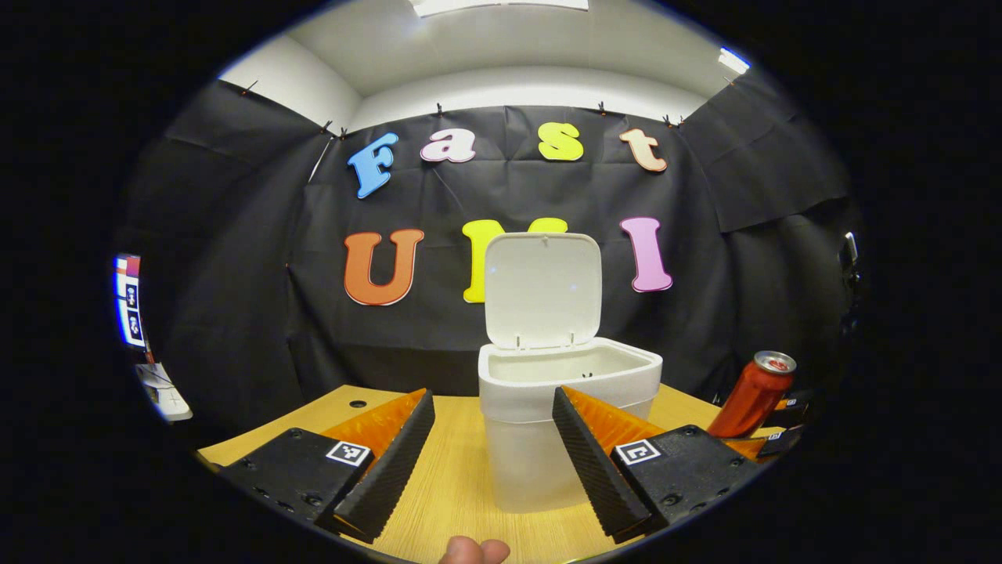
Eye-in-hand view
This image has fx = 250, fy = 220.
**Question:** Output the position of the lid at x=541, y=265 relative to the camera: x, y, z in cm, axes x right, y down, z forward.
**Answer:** (6.2, -3.7, 35.7)

